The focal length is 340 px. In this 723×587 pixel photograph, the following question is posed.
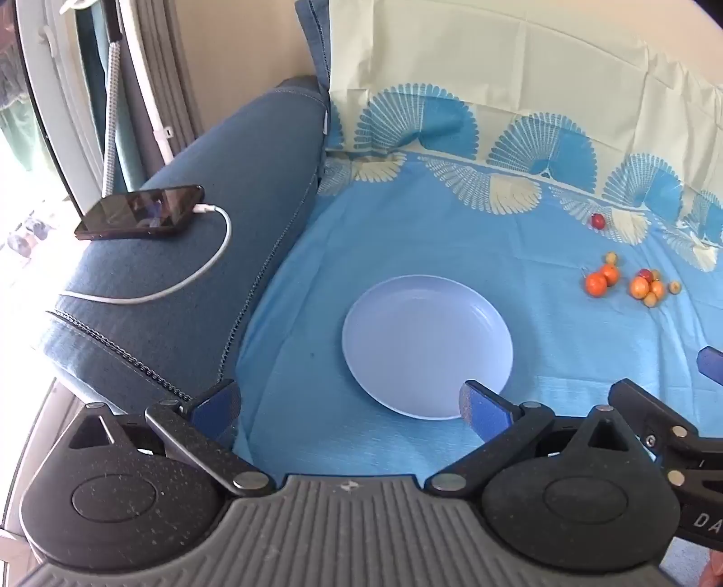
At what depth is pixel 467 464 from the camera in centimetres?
6.8

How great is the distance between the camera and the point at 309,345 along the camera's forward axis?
387mm

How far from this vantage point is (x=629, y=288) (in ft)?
1.411

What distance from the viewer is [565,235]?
51.4cm

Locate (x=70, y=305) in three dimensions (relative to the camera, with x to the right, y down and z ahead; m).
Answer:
(-0.249, 0.003, 0.219)

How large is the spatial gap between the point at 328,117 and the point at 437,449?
61.3 centimetres

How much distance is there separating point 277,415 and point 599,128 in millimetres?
805

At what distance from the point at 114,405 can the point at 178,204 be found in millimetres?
201

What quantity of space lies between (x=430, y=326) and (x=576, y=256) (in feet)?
1.059

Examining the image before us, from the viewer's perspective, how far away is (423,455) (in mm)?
301

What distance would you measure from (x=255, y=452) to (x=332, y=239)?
323 mm

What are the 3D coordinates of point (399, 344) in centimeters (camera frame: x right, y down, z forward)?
(5.3, 4.8, 38.0)

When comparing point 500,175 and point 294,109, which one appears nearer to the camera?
point 294,109

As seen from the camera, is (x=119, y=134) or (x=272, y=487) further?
(x=119, y=134)

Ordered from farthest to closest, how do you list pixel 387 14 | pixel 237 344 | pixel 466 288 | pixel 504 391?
pixel 387 14
pixel 466 288
pixel 237 344
pixel 504 391

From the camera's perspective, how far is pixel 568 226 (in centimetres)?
53.0

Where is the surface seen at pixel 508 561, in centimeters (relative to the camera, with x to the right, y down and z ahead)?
(2.6, 4.2, 3.8)

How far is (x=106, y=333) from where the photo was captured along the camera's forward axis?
21.6 cm

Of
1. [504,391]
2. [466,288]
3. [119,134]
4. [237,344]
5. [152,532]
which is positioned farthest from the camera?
[119,134]

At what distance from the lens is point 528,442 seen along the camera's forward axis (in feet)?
0.240

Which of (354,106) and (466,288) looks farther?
(354,106)

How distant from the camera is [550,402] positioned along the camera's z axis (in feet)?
1.071

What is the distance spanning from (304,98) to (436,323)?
1.688 feet
